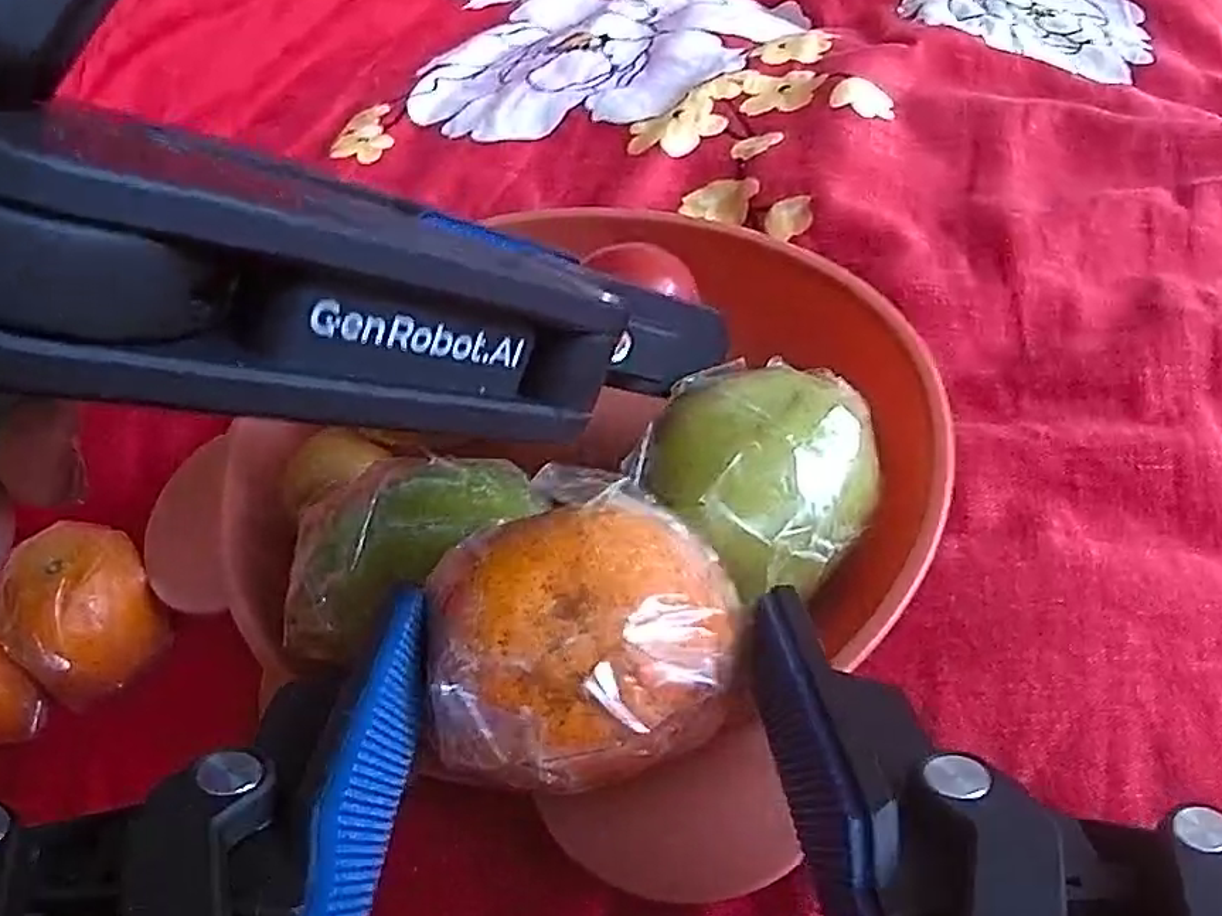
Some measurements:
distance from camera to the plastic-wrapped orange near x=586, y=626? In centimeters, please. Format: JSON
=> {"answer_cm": 10.1}
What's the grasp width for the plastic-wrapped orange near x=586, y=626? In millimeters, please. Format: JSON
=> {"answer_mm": 38}
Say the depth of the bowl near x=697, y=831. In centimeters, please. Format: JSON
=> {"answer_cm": 11.1}
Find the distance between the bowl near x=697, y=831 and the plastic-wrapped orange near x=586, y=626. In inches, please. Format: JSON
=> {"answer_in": 1.5}
